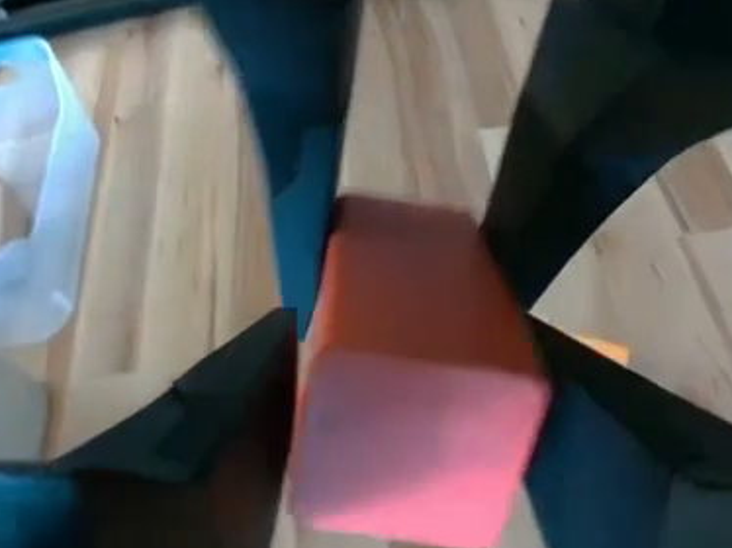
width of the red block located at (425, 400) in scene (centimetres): 3.1
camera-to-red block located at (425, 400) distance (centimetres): 8.2
